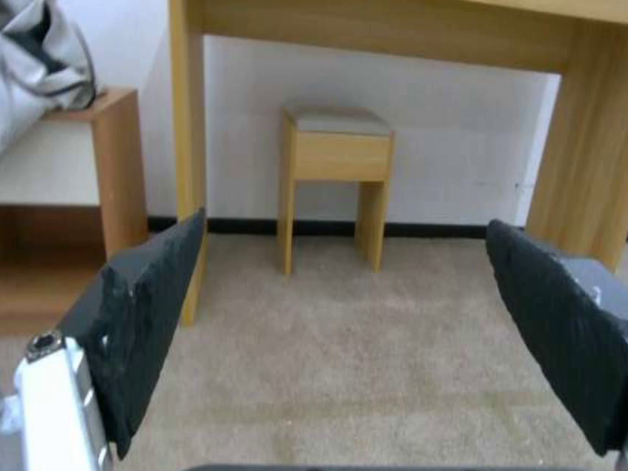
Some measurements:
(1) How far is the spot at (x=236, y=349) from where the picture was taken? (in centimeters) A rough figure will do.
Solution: 95 cm.
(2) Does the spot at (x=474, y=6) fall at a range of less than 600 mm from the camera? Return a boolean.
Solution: False
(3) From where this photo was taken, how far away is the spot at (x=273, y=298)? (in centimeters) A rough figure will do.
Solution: 113 cm.
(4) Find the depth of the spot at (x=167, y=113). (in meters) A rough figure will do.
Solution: 1.27 m.
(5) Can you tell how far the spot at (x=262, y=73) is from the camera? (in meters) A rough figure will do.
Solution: 1.29 m.
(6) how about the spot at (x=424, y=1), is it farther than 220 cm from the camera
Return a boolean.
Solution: False
